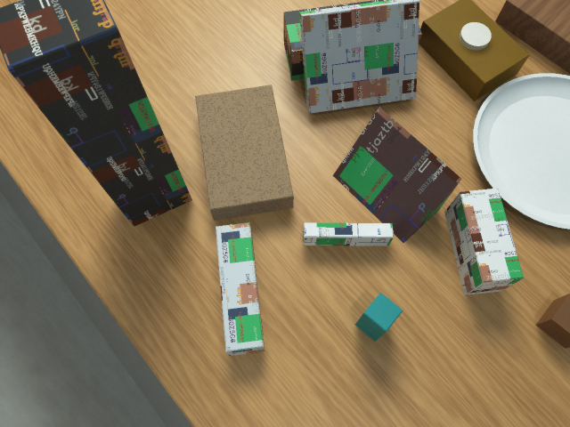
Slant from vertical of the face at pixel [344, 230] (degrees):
90°
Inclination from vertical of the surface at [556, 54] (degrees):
0°
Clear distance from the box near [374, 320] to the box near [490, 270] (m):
0.07 metres
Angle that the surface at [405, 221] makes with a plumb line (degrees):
35°
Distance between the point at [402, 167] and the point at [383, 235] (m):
0.06 metres
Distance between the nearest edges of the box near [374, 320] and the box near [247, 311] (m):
0.08 metres
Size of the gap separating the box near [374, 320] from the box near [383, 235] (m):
0.05 metres
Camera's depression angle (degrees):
69°
